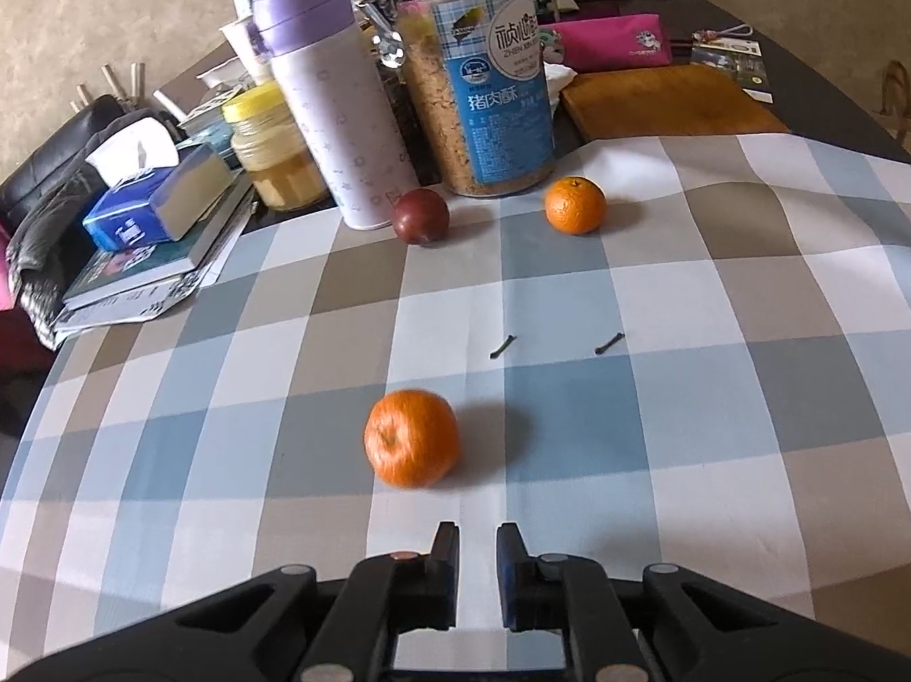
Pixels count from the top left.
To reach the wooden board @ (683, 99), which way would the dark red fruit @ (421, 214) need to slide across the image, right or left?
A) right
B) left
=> A) right
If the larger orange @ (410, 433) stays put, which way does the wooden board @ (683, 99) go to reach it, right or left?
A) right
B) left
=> B) left
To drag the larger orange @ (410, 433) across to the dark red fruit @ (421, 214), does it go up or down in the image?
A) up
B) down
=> A) up
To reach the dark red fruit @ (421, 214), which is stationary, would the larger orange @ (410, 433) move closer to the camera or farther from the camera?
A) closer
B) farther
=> B) farther
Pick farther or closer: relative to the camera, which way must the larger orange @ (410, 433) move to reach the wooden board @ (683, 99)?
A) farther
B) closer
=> A) farther
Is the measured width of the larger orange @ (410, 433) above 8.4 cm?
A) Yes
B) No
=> B) No
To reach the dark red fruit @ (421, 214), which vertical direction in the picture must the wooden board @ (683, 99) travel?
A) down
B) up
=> A) down
